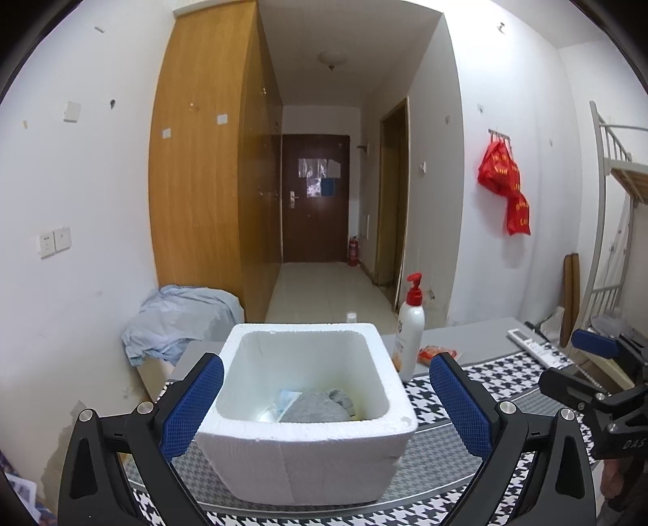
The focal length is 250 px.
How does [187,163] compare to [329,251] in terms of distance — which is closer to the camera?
[187,163]

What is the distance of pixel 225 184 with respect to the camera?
3.886 feet

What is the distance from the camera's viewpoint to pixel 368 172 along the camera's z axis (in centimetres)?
308.1

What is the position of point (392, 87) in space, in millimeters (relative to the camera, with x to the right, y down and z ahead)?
(683, -2001, 1932)

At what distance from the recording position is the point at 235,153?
1.13m

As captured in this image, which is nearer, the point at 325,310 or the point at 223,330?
the point at 223,330

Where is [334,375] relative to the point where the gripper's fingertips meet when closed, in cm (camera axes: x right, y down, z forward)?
(1.1, 8.8, 17.9)

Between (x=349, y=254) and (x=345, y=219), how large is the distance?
1.791 feet

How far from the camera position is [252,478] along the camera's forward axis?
0.542ft

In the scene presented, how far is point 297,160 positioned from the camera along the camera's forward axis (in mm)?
3406

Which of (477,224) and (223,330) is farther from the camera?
(477,224)

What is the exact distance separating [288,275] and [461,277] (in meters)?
2.37

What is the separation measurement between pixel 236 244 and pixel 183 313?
1.546 ft

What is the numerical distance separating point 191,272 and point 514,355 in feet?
5.05

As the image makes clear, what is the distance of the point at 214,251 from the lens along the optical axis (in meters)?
1.30

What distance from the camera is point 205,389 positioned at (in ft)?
0.28

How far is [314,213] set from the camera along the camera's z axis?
3695 millimetres

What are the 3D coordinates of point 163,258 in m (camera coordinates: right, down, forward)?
(-0.988, -0.140, 1.277)

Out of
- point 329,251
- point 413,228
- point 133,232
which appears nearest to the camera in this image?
point 133,232

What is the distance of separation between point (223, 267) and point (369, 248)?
2251 mm

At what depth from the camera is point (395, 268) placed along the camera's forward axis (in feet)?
9.17

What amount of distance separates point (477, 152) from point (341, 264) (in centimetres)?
287.7

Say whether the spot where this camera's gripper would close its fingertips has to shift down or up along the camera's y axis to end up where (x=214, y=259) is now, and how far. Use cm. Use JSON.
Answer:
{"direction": "up", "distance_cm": 16.1}

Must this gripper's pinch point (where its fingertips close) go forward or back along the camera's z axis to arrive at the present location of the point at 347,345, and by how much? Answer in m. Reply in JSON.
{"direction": "forward", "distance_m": 0.167}

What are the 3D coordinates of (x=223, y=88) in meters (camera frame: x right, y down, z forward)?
(-0.566, -1.067, 0.987)

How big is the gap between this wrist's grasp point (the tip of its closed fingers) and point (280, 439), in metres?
0.08

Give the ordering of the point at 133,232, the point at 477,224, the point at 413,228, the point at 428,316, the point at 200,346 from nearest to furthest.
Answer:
1. the point at 200,346
2. the point at 133,232
3. the point at 477,224
4. the point at 428,316
5. the point at 413,228
